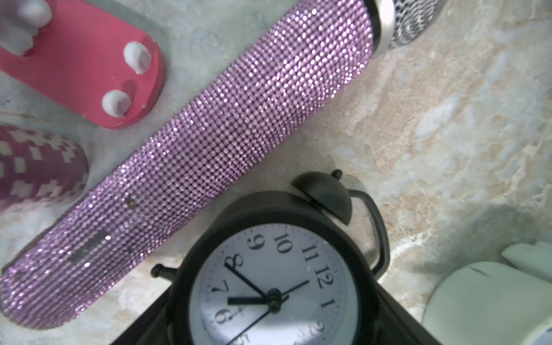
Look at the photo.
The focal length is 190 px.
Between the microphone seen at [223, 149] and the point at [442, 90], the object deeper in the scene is the point at [442, 90].
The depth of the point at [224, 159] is 90 millimetres.
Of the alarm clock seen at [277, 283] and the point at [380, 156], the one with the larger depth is the point at [380, 156].
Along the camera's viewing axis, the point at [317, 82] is 90 millimetres out.
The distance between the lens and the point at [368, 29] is 85 millimetres.
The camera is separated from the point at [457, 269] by 126 millimetres.
